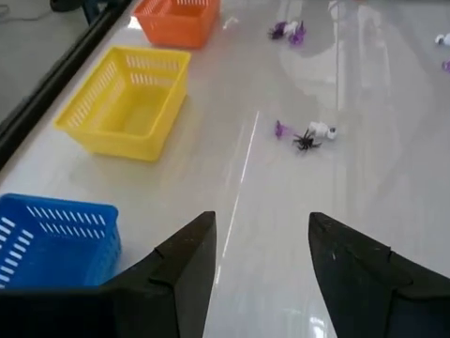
Moving the blue basket seen at (44,243) which way, right or left, would make it less off-centre in the picture? right
If this photo were placed immediately to the left of another photo, would the blue basket seen at (44,243) be closer to the join than to this photo's outer edge? no
To group a napkin with the yellow basket seen at (117,116), which side of the photo, left or right, should it be placed on? left
